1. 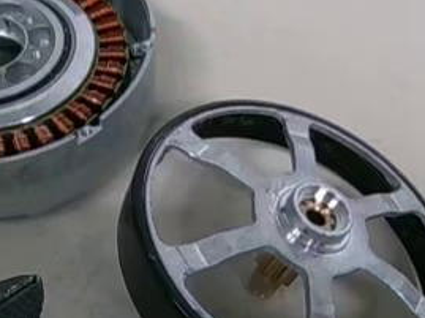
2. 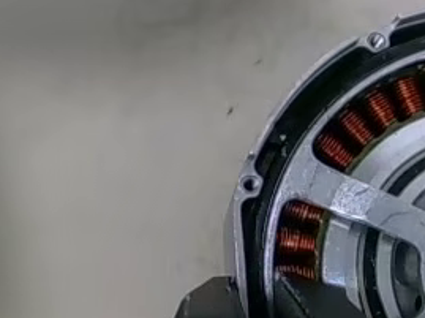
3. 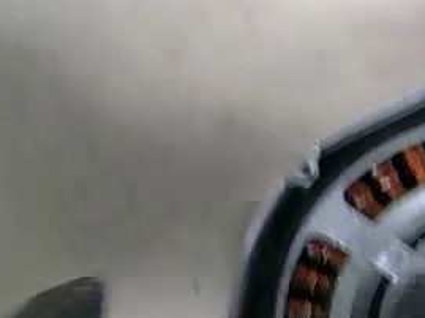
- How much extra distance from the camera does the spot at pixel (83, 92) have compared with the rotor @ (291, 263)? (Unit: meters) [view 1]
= 0.027
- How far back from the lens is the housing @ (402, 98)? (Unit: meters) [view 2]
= 0.102
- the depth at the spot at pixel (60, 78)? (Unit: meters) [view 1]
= 0.157
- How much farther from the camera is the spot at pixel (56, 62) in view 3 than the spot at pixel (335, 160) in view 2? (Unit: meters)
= 0.059
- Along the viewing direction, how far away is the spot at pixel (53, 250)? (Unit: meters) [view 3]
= 0.147
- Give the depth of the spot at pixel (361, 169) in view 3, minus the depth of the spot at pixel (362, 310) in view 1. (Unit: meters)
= -0.045
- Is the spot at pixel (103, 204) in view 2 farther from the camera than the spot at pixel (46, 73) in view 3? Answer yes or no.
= no
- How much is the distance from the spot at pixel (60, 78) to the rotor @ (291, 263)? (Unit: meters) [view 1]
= 0.074
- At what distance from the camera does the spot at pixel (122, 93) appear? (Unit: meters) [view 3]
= 0.153
